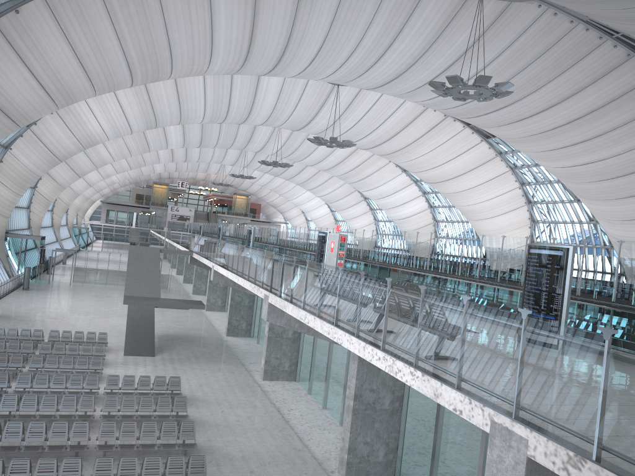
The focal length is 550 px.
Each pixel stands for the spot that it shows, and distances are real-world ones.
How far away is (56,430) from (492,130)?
35.3 metres

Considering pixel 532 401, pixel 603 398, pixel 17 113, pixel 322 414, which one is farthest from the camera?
pixel 17 113

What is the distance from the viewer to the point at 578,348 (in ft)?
15.0

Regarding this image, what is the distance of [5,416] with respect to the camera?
52.2 feet

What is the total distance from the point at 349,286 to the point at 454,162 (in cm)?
4611

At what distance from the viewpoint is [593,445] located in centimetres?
434

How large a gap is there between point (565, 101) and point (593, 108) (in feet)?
5.96

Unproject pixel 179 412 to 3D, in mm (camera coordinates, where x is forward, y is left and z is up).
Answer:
(19091, 4790, -6060)

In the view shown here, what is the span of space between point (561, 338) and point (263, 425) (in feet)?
50.9

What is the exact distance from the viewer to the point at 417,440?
14954mm

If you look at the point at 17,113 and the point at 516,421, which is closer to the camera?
the point at 516,421

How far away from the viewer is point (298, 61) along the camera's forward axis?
31.5m

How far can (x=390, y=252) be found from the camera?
21863mm

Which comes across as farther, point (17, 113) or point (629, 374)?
point (17, 113)

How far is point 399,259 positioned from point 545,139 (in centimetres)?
2256

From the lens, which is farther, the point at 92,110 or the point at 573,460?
the point at 92,110

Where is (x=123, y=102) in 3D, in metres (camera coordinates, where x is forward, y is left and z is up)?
(42.19, 14.91, 10.39)

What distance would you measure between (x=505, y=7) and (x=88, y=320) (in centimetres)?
2954

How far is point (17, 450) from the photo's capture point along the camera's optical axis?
45.1 ft

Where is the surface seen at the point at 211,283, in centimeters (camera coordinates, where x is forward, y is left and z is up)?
(4379, 847, -363)

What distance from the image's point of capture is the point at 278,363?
82.1ft

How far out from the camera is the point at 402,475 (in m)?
15.5

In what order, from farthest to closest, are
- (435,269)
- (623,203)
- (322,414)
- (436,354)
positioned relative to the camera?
(623,203)
(322,414)
(435,269)
(436,354)
